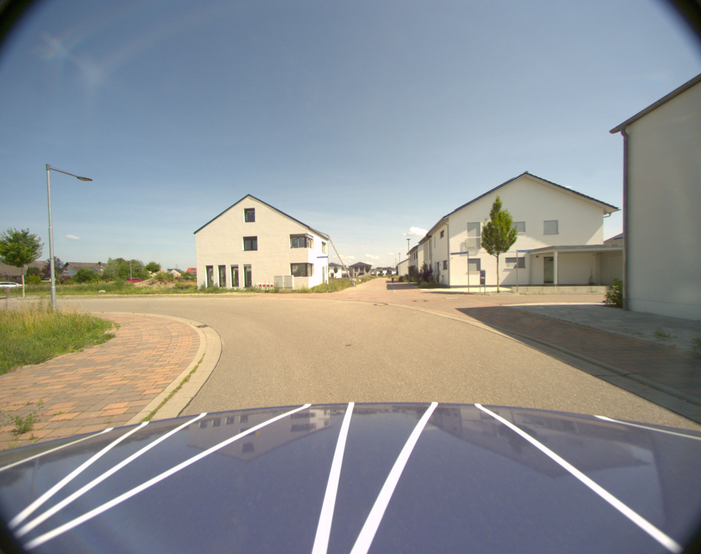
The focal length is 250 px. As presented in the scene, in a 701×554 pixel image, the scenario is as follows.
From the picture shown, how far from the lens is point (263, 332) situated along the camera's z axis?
7.80 m

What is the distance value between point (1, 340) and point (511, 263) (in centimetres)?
2577

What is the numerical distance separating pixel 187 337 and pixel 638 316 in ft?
45.2

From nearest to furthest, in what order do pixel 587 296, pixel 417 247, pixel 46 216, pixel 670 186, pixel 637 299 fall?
pixel 670 186 < pixel 637 299 < pixel 46 216 < pixel 587 296 < pixel 417 247

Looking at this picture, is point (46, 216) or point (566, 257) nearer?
point (46, 216)

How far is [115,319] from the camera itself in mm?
10817

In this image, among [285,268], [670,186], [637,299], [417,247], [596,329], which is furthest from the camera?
[417,247]

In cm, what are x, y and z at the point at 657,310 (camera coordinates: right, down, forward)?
(882, 88, 711)

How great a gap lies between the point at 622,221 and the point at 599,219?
15695 mm

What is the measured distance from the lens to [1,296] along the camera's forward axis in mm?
23637

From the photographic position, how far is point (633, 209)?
7715 millimetres

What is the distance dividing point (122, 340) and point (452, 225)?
21389 mm

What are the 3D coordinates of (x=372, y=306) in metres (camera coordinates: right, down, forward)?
(1.03, 1.38, 12.63)

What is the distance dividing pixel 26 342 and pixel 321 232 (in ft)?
78.1

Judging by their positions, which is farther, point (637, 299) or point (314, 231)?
point (314, 231)

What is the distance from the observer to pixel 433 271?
2698cm

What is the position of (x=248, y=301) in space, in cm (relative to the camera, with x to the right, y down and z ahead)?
(-666, 140, 1584)

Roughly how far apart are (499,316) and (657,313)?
3.98m

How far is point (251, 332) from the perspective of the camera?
7983 millimetres

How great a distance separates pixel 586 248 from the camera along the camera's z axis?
54.8 feet

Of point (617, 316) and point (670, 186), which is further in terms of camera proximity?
point (617, 316)

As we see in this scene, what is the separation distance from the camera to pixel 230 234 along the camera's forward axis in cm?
2473

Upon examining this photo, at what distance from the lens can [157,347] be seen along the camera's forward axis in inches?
253
